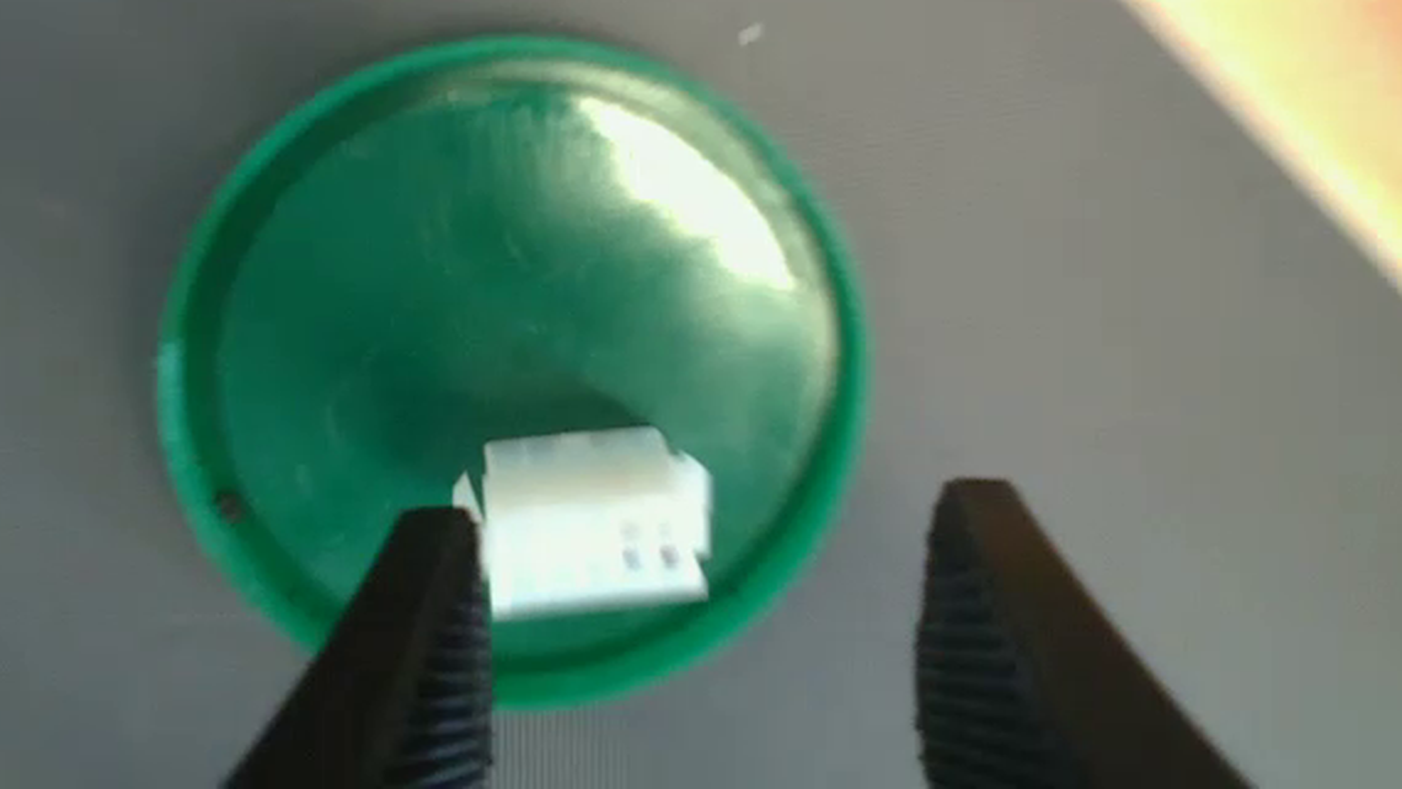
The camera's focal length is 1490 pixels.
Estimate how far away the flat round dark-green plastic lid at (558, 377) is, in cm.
17.8
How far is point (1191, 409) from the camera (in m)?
0.193
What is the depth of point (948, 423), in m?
0.190
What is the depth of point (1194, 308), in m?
0.189
